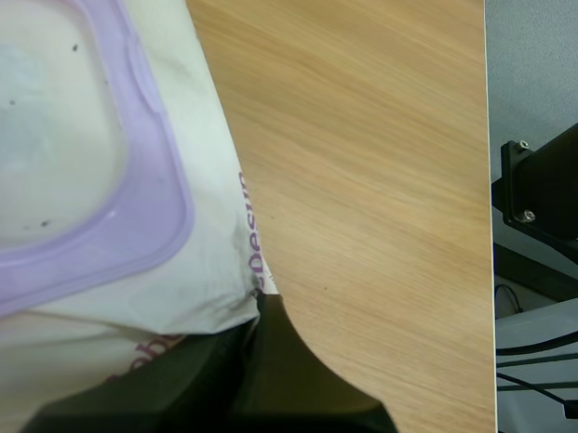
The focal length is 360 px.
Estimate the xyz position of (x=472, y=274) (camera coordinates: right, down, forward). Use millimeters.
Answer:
(109, 35, 212)

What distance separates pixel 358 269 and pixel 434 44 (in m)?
0.24

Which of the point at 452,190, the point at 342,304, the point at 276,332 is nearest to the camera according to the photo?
the point at 276,332

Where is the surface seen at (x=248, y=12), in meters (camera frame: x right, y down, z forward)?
(-0.029, -0.144, 0.253)

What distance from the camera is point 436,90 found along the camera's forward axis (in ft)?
0.94

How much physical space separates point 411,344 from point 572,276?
1.14 m

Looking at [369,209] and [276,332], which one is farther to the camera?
[369,209]

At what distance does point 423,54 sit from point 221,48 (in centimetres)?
17.7

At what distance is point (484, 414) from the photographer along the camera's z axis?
0.17 meters

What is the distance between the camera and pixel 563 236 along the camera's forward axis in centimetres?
25.3

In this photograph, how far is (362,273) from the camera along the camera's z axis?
0.619 feet

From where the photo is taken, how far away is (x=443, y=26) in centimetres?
33.6

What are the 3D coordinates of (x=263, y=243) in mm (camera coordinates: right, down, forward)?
(-12, 13, 178)

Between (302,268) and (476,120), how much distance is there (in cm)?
20.4

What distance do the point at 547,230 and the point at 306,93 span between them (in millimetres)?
199

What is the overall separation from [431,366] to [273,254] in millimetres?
97

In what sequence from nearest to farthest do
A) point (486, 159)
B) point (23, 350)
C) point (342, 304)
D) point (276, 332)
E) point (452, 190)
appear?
point (276, 332) → point (23, 350) → point (342, 304) → point (452, 190) → point (486, 159)

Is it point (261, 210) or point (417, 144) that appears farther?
point (417, 144)

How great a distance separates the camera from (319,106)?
234mm

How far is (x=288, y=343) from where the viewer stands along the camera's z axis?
84mm

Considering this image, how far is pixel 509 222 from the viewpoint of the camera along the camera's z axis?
25.4 centimetres

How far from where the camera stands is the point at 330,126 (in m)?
0.23
